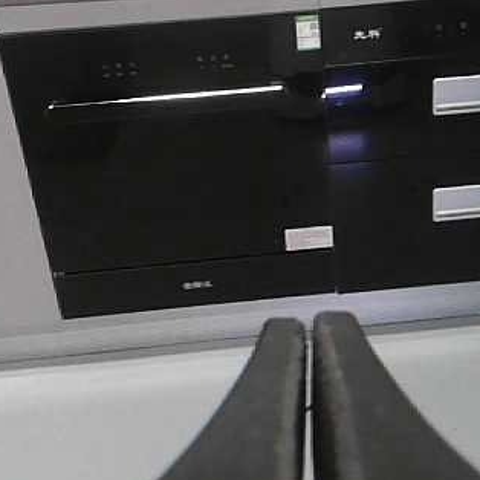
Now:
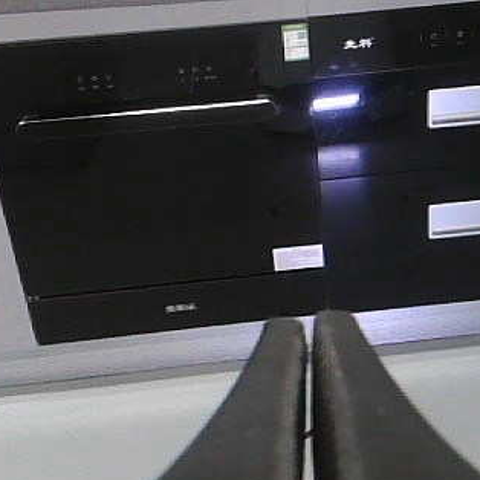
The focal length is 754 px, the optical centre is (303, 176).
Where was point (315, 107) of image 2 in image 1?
[326, 95]
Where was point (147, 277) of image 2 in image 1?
[166, 255]
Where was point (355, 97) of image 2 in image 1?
[363, 85]
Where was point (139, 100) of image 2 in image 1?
[160, 86]
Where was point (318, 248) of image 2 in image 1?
[328, 229]
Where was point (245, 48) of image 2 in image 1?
[260, 38]
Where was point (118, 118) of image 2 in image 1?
[140, 103]
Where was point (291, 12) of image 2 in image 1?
[303, 4]
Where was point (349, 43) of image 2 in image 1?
[358, 34]
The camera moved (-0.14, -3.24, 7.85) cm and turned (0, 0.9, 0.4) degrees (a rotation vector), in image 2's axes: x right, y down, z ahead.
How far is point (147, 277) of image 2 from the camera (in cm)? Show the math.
In image 1: (166, 255)
Lens distortion: small
Corrected for the turn = (166, 255) rotated by (0, -0.9, -0.4) degrees = (154, 256)
Shift in y = 256 - 277 = -21 px
Pixels from centre = 256 - 176 = 80 px
Depth = (focal length × move down - pixels from centre × move ahead) / shift = (754 × (-3.24) - 80 × 7.85) / (-21) = (-2442.96 - 628) / (-21) = -3070.96 / (-21) = 146.2 cm
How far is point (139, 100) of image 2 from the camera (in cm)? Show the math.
In image 1: (160, 86)
Lens distortion: small
Corrected for the turn = (160, 86) rotated by (0, -0.9, -0.4) degrees = (147, 87)
Shift in y = 87 - 100 = -13 px
Pixels from centre = 87 - 176 = -89 px
Depth = (focal length × move down - pixels from centre × move ahead) / shift = (754 × (-3.24) - (-89) × 7.85) / (-13) = (-2442.96 - (-698.65)) / (-13) = -1744.31 / (-13) = 134.2 cm
